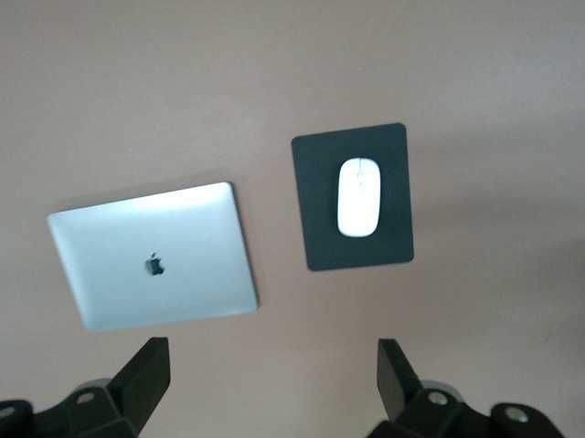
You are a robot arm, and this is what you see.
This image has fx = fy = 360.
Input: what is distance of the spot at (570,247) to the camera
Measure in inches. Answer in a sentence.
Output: Measured from the camera, the spot at (570,247) is 20.5 inches away.
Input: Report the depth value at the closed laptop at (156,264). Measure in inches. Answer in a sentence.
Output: From the viewpoint of this photo, the closed laptop at (156,264) is 22.3 inches away.
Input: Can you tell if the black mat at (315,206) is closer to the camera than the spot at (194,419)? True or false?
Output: true
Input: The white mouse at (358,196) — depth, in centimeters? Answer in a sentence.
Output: The distance from the camera to the white mouse at (358,196) is 49.8 centimeters.
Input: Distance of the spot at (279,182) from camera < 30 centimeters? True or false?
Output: false
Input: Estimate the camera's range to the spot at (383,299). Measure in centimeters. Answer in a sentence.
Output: The spot at (383,299) is at a depth of 56.2 centimeters.
